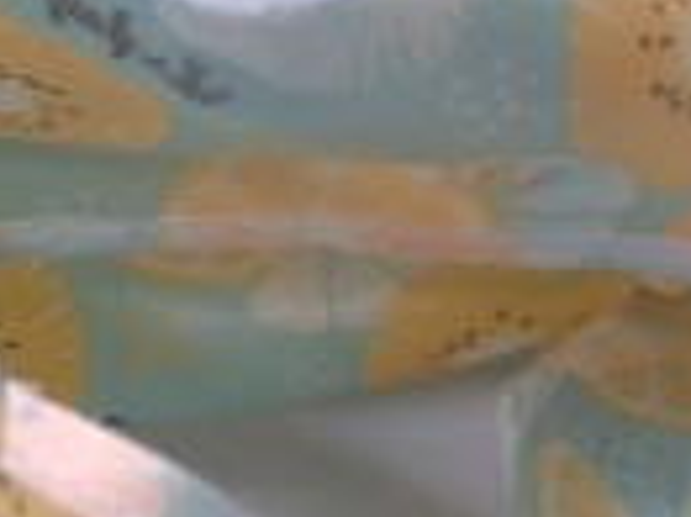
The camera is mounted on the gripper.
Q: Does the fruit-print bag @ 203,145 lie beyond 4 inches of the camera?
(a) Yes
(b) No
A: a
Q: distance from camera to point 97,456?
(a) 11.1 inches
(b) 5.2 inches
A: b
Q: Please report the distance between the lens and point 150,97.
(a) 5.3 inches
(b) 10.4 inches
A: a
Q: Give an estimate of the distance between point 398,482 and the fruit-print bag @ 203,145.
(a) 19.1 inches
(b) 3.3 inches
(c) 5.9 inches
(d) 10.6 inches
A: b
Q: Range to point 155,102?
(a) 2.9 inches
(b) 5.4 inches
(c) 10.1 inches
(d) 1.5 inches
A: b
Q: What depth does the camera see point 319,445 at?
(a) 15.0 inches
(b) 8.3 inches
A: b
